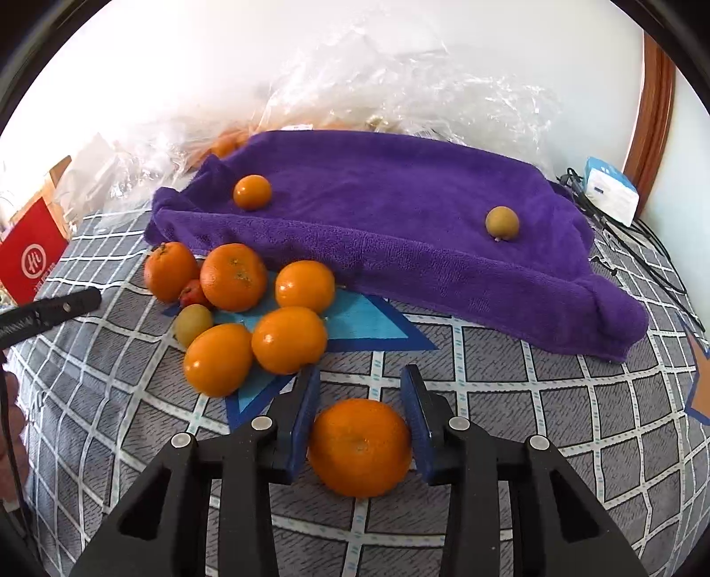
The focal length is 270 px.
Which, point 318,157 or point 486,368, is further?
point 318,157

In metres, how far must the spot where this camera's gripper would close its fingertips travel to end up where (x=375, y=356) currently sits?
0.013

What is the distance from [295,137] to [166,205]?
18.4cm

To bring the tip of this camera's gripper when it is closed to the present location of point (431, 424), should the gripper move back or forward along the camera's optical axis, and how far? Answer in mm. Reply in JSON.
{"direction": "back", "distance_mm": 52}

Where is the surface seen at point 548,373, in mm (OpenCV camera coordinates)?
(105, 40, 123)

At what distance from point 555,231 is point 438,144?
0.527 ft

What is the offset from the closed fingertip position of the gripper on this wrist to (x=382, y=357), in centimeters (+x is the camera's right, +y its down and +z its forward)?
(1.0, -0.9, 0.7)

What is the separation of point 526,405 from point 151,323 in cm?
23.2

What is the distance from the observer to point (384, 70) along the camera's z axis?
0.935 ft

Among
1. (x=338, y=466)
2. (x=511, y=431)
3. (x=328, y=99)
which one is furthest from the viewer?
(x=328, y=99)

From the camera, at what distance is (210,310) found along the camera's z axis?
0.487ft

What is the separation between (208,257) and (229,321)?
3.9 centimetres

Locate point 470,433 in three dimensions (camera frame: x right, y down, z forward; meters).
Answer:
(0.032, 0.039, 0.069)

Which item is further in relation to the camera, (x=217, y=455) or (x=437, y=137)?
(x=437, y=137)

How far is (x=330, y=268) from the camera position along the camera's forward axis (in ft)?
0.507

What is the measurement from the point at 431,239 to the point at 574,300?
10.8cm

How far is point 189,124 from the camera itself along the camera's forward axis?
0.294 meters

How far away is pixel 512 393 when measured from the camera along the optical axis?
0.388ft

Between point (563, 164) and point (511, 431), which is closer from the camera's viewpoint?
point (511, 431)

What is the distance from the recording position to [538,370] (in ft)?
0.410

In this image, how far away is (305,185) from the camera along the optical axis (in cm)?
24.8

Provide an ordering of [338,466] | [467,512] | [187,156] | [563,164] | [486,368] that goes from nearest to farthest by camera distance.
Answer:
1. [467,512]
2. [338,466]
3. [486,368]
4. [187,156]
5. [563,164]

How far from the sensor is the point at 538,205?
0.660 feet

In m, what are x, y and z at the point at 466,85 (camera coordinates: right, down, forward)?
(0.142, -0.290, 0.259)

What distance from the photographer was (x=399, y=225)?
20.0 centimetres

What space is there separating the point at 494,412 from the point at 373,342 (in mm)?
72

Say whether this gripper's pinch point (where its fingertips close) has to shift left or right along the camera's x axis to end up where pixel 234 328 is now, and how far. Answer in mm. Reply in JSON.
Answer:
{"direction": "left", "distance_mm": 62}
